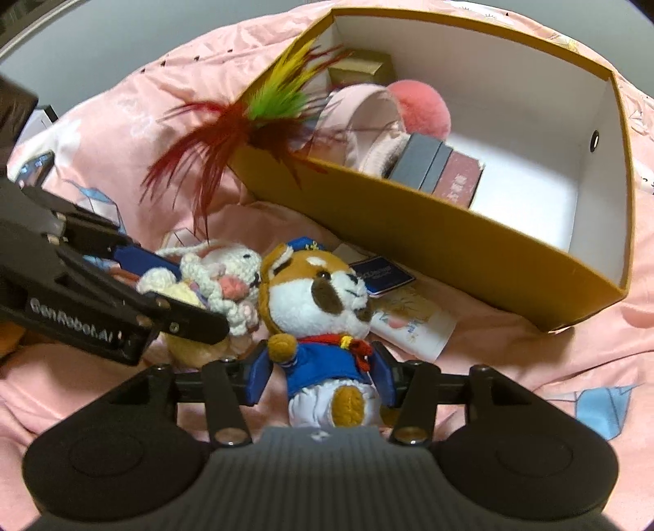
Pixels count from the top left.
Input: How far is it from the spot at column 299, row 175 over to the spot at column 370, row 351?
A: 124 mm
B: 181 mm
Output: A
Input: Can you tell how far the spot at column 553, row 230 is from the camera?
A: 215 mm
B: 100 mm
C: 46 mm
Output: A
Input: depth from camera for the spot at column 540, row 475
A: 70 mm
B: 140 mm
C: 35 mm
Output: C
